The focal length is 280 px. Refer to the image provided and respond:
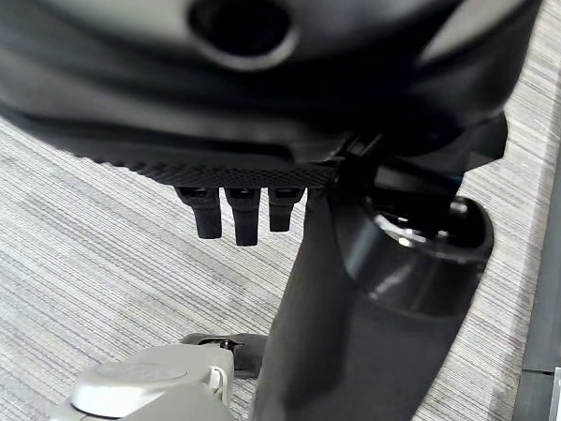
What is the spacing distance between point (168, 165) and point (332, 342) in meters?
0.06

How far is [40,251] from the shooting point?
0.49 metres

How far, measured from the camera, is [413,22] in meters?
0.04

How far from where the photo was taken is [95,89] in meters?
0.05

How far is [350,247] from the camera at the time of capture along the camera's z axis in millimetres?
57

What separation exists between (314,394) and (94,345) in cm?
52.4

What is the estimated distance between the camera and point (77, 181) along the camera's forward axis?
539 mm

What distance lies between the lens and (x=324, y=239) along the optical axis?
0.07m

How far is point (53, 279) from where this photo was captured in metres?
0.48

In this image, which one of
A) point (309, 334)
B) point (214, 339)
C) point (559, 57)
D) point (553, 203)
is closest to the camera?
point (309, 334)

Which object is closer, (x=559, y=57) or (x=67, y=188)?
(x=67, y=188)

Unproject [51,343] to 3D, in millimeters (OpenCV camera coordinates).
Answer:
(-363, 211, 452)

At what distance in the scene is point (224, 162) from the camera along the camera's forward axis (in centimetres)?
6.6

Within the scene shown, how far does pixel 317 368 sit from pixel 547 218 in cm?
89.2

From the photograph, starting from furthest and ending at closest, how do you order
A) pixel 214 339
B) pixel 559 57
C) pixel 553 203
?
1. pixel 559 57
2. pixel 553 203
3. pixel 214 339

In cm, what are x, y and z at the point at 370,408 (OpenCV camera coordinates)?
(2.2, 4.9, 6.8)

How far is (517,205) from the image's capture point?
0.68 metres

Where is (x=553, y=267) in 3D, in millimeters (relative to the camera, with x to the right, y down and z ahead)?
(590, 123, 592)

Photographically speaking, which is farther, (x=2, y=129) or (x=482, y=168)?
(x=482, y=168)

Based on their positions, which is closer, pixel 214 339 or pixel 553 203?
pixel 214 339

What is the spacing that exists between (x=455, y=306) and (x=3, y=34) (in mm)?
84

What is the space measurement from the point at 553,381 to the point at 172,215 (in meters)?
0.73

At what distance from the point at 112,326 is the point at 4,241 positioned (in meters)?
0.23
